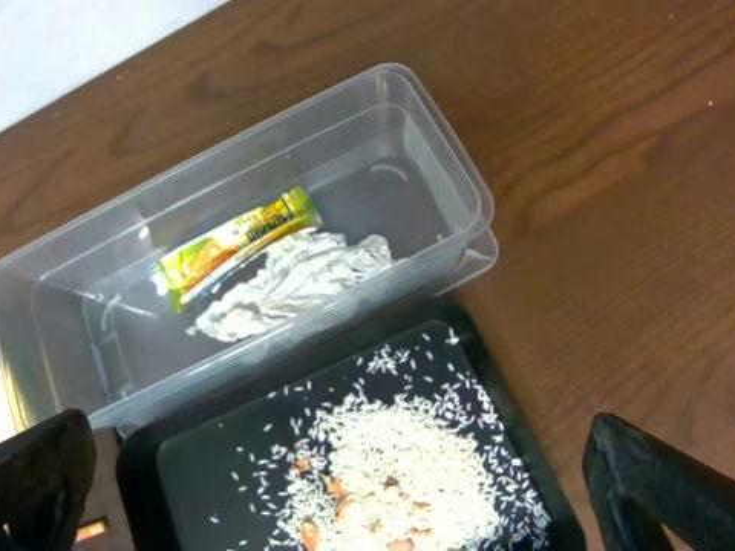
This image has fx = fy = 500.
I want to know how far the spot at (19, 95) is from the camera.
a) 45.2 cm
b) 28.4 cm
a) 45.2 cm
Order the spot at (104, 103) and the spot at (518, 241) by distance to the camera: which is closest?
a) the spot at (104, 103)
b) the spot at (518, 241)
b) the spot at (518, 241)
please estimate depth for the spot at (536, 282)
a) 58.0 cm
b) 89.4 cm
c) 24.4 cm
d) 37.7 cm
d) 37.7 cm
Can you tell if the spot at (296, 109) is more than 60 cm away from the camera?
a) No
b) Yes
a) No
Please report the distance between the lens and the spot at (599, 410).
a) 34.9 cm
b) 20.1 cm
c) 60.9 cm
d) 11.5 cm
a) 34.9 cm
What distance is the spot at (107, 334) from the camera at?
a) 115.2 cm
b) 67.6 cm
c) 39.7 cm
c) 39.7 cm
